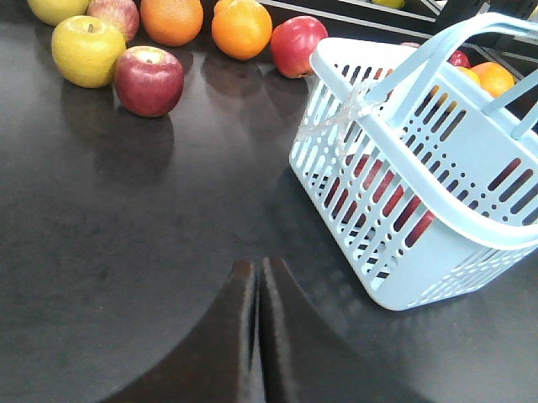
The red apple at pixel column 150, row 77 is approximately 7.6cm in width.
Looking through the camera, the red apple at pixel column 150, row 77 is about 46.6cm away.
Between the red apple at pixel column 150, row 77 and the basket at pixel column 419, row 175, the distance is 30.9cm.
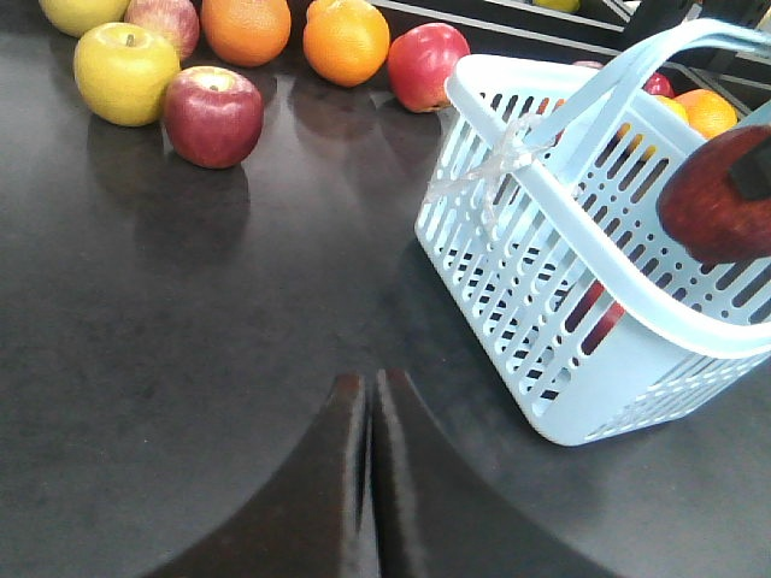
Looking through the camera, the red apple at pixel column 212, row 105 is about 46.4cm away.
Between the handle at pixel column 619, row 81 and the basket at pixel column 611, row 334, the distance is 13.2cm.
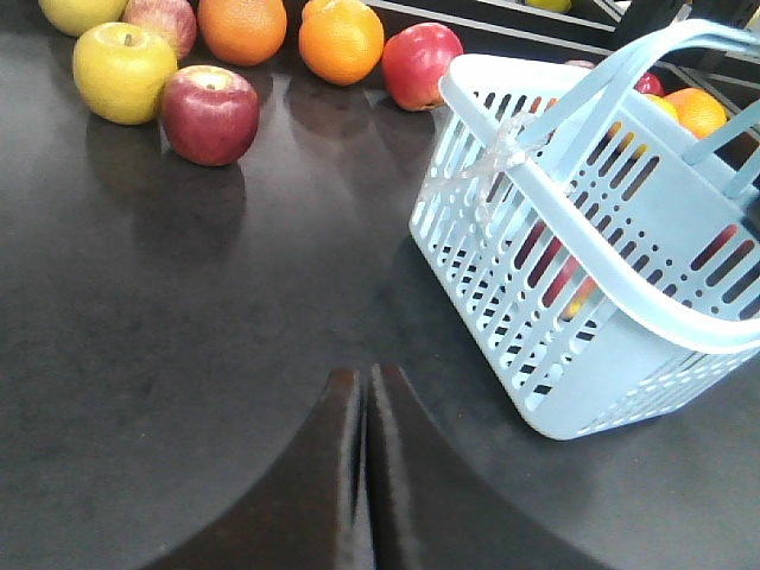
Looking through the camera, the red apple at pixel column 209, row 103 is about 46.5cm away.
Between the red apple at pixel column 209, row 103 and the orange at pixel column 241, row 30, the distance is 18.2cm.
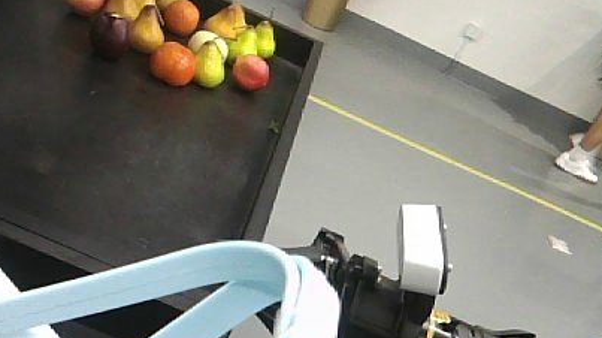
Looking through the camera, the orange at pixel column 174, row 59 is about 141.9cm away.
